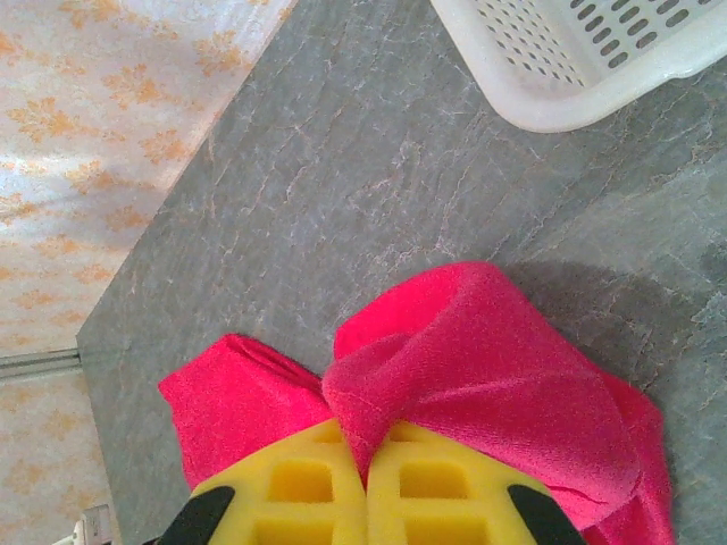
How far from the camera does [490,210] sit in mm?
313

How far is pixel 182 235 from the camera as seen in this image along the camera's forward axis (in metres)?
0.579

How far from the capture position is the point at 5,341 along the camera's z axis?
2.443 ft

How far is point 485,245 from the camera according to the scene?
316 mm

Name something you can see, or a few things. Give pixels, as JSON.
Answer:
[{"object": "shirt", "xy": [489, 363]}]

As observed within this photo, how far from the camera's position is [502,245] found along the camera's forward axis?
0.308 meters

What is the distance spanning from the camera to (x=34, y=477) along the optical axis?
744 mm

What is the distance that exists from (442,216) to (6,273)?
0.619 m

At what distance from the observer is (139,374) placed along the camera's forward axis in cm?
66.3

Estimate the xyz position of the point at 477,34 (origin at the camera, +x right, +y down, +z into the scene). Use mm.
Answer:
(51, -110, 206)

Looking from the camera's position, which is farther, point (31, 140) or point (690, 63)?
point (31, 140)

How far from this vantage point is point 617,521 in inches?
9.21

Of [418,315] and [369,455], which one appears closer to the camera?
[369,455]

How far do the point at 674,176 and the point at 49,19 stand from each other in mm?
483

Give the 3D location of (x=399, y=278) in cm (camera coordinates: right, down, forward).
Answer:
(2.5, 0.8, 36.3)

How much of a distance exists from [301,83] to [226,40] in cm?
9.8

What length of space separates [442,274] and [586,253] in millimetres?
96

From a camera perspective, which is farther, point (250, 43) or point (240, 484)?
point (250, 43)
